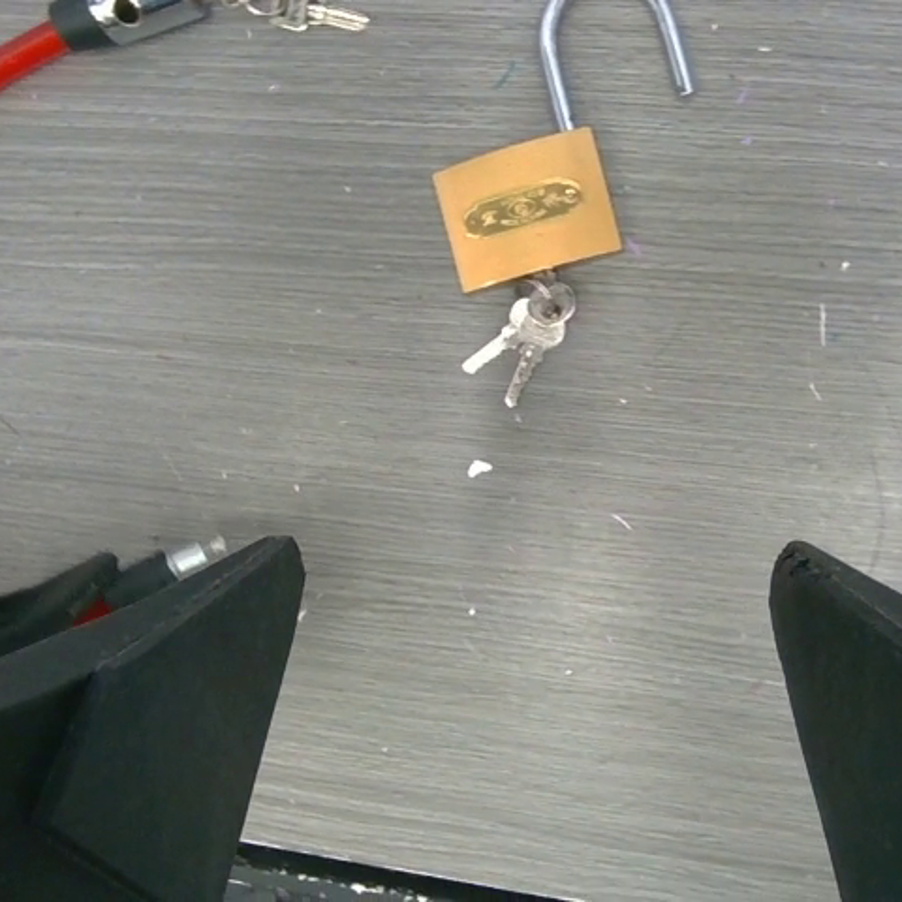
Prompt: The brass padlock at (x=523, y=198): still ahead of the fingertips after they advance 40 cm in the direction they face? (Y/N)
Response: N

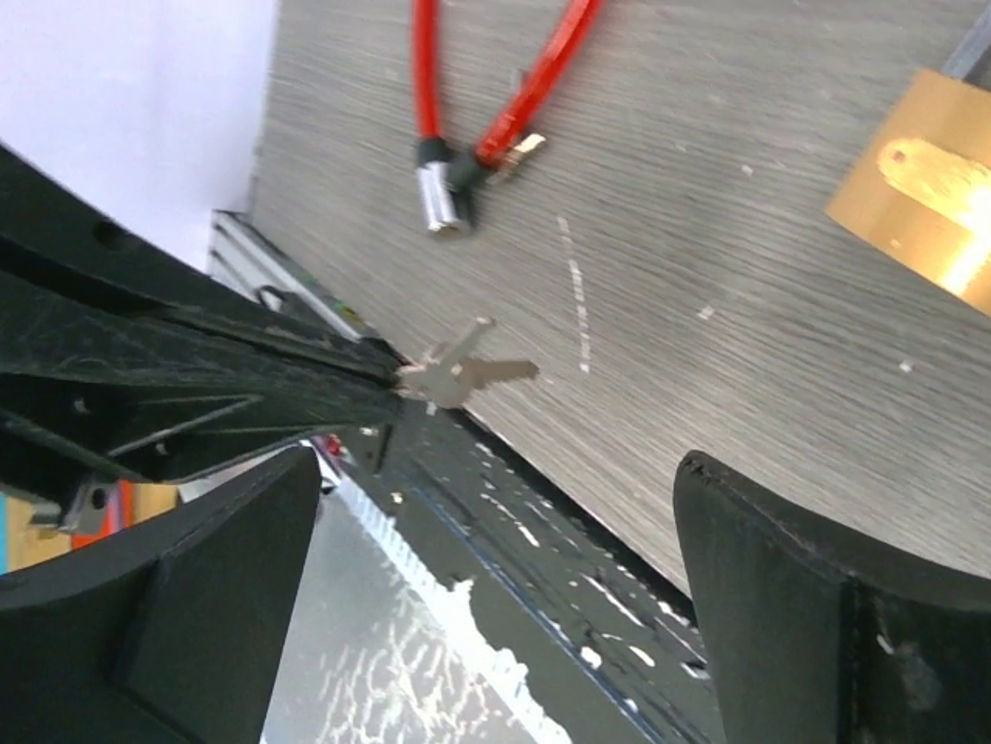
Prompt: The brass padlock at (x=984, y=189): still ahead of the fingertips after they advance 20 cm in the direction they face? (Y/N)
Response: N

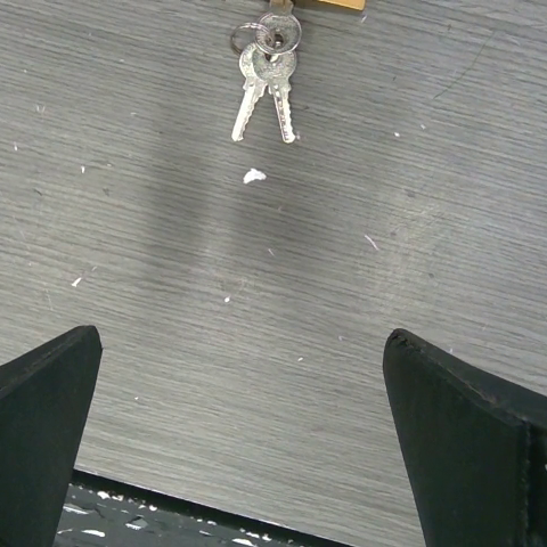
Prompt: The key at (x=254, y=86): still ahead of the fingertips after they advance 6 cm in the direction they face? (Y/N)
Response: Y

